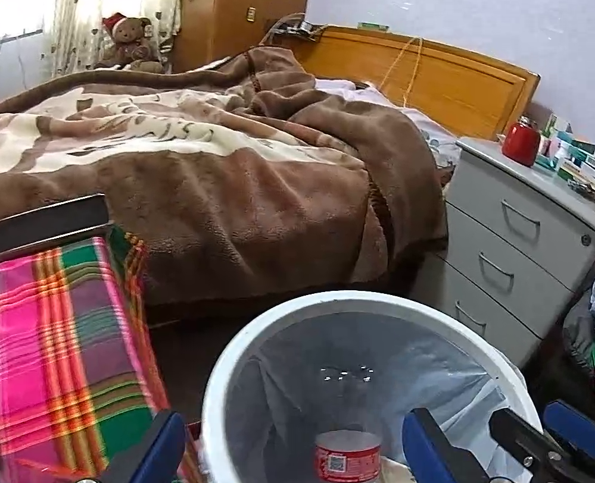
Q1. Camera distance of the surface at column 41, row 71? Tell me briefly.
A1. Roughly 182.1 cm from the viewpoint.

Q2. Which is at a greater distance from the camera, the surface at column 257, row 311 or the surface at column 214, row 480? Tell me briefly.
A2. The surface at column 257, row 311 is the more distant one.

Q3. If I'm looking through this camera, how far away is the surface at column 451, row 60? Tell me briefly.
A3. 110.3 cm.

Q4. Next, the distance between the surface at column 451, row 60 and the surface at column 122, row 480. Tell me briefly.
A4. I get 138.4 cm.

